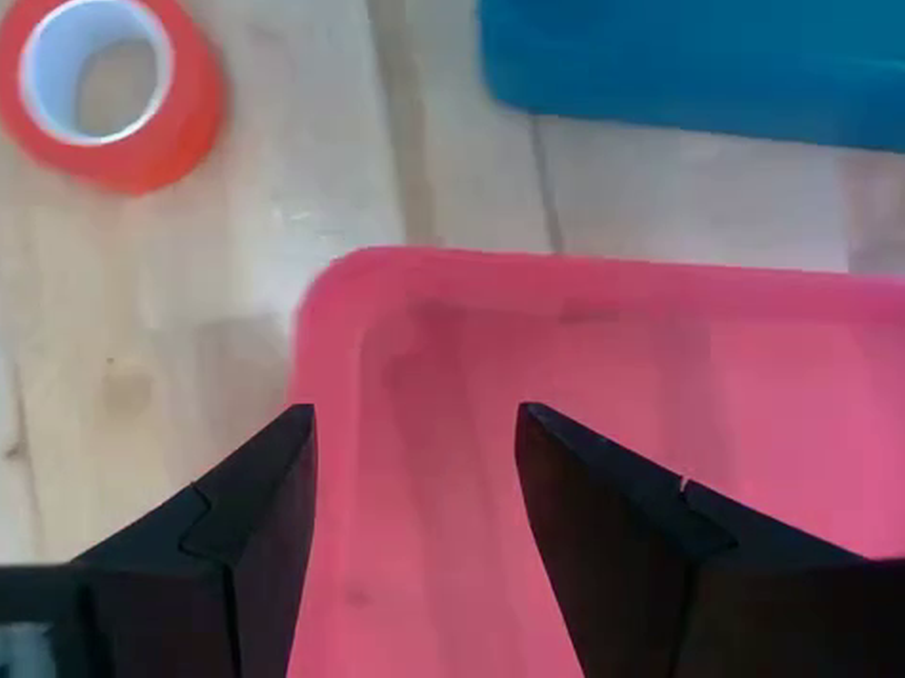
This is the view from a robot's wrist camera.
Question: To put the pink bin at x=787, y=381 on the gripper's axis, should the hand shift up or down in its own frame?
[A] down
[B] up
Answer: A

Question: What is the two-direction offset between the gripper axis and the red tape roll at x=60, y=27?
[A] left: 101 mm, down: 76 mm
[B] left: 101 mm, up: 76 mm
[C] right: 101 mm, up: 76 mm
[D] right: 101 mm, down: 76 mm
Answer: B

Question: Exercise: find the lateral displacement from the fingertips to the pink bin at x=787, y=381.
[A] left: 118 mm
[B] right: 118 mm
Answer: B

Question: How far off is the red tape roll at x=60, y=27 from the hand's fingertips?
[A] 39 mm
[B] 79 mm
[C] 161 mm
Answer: C

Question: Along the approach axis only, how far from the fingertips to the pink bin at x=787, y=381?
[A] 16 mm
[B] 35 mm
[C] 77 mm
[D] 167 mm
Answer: C

